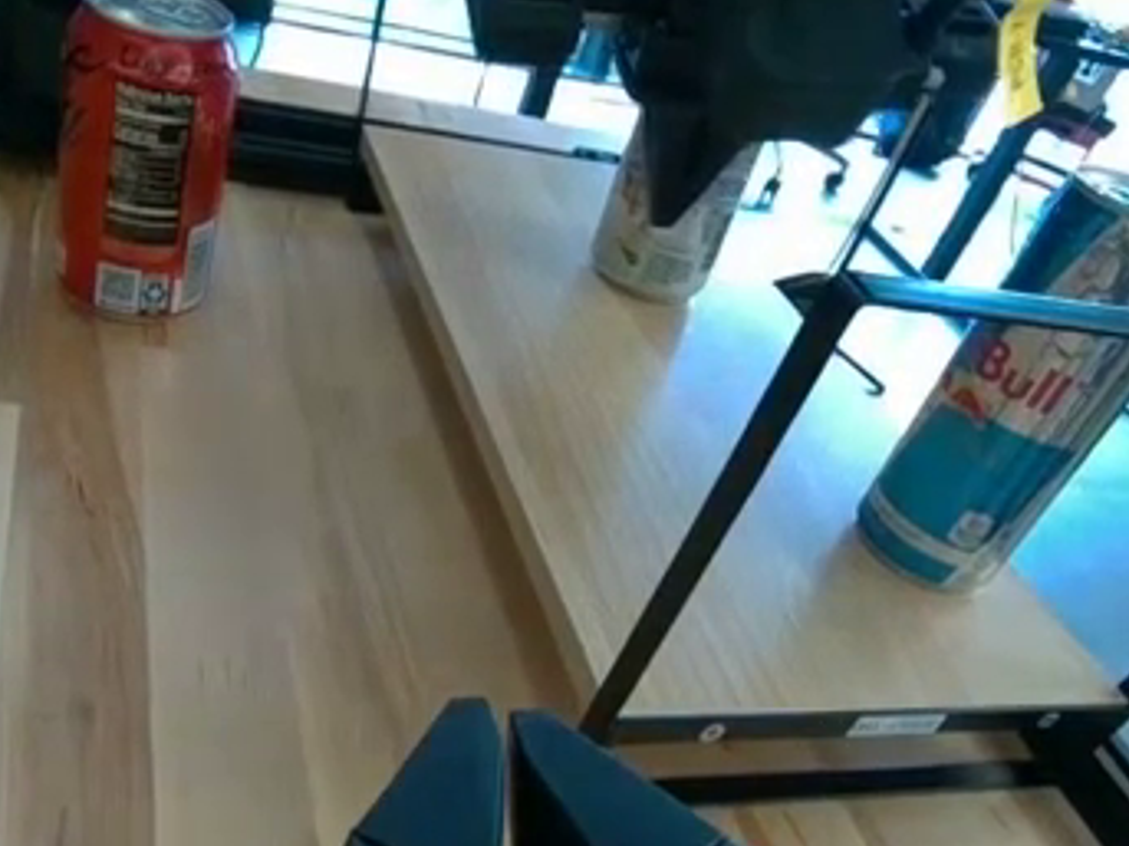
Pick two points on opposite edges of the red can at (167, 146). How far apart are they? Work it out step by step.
True span ≈ 6.0 cm
Edges: (64, 141), (225, 150)
Span in the image = √((225 - 64)² + (150 - 141)²) = 161 px
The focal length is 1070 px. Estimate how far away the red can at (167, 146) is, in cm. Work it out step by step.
Depth = focal length · true span / span in the image = 1070 · 6.0 / 161 = 39.9 cm
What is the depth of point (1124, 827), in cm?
36.1
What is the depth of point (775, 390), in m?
0.221
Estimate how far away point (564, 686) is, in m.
0.359
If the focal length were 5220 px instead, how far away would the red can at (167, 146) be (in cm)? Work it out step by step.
Depth = focal length · true span / span in the image = 5220 · 6.0 / 161 = 194.5 cm
